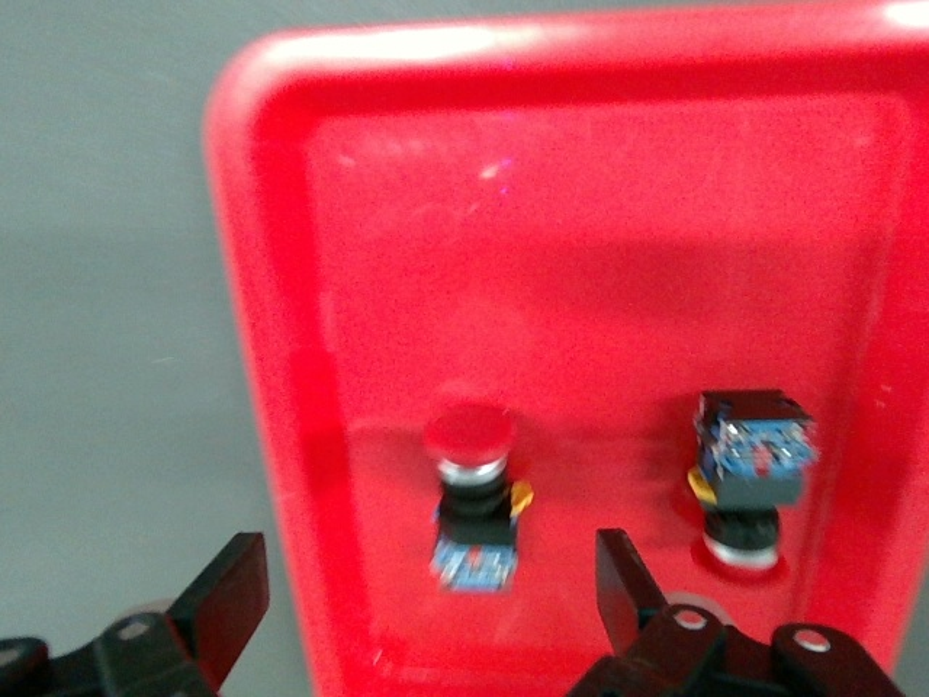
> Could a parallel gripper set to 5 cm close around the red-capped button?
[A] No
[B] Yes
B
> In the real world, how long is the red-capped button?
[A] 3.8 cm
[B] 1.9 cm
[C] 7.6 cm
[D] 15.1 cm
A
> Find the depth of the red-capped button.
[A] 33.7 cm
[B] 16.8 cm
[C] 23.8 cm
C
